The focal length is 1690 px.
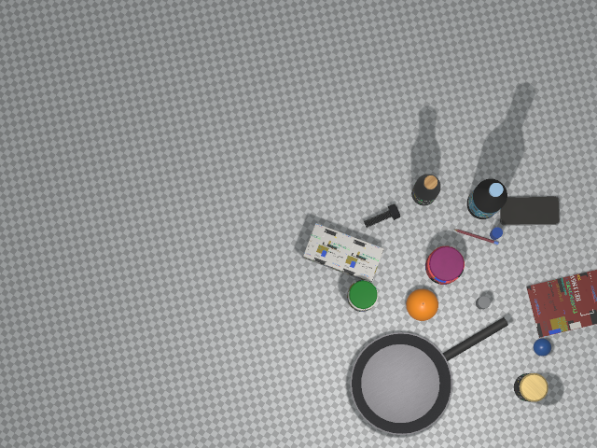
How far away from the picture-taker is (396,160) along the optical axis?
4.069 m

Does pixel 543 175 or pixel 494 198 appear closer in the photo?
pixel 494 198

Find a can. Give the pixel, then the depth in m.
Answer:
[531, 387], 3.895 m

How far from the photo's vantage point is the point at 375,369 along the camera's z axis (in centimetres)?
401.9

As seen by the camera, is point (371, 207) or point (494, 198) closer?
point (494, 198)

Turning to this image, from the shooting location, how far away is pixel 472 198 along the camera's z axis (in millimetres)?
3916

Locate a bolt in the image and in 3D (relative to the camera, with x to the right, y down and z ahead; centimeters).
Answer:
(386, 215), at (21.0, -2.1, 403.5)

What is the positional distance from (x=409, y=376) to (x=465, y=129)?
0.609 m

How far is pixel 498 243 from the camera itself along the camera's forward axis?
4.043 meters

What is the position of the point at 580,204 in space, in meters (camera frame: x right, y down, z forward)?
(0.676, -0.046, 4.057)

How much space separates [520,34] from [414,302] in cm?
70.8

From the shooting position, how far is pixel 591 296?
4.025m

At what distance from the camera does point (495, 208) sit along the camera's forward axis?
3.859 metres

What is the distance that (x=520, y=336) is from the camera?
4028 mm

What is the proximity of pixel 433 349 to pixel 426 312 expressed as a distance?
9.4cm

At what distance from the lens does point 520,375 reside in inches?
157.27

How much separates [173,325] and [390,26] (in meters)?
0.891

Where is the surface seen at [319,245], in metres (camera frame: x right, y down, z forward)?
(0.049, 0.049, 3.991)
